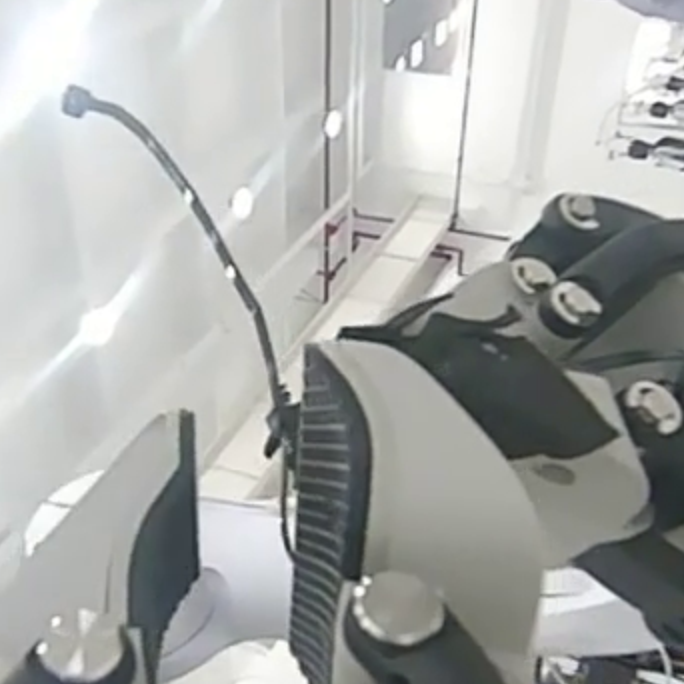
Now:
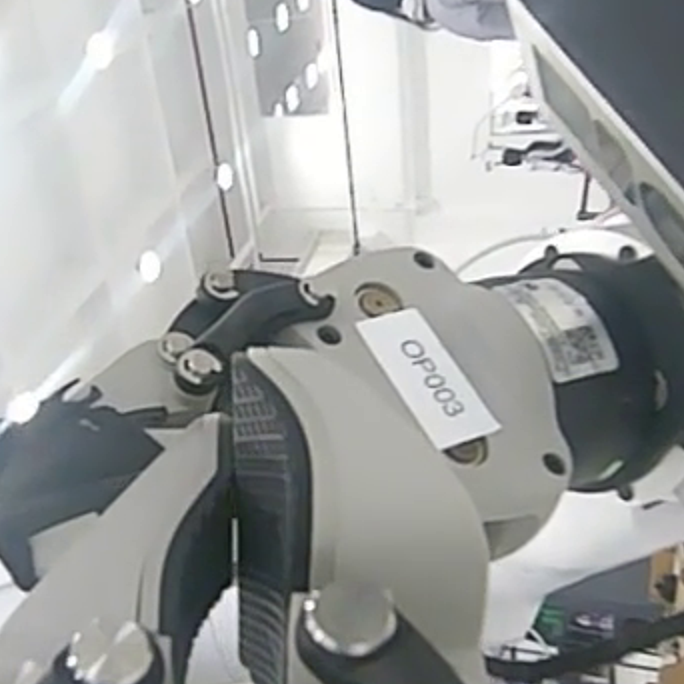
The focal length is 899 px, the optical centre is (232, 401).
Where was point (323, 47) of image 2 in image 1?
[458, 3]
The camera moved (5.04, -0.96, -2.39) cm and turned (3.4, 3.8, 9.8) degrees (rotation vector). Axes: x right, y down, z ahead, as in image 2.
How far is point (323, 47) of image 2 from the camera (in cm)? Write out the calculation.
Match in image 1: (458, 3)
Lens distortion: small
Without the rotation = (458, 3) rotated by (-3.4, -3.8, -9.8) degrees = (327, 43)
Disparity in x = 327 - 323 = 4 px, too small to triangulate
Estimated depth ≈ 642.3 cm
